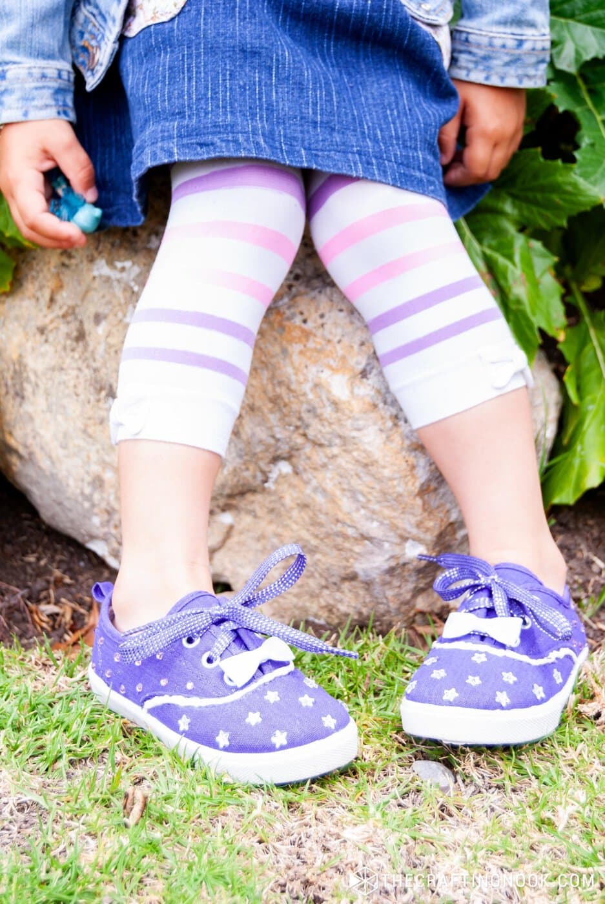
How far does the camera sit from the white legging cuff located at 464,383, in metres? 0.739
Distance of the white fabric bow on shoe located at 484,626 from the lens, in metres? 0.691
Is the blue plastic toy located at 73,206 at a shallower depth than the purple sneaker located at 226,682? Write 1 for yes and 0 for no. 0
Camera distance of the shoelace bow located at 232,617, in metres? 0.677
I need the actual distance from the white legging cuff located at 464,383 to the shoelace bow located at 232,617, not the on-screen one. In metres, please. 0.197
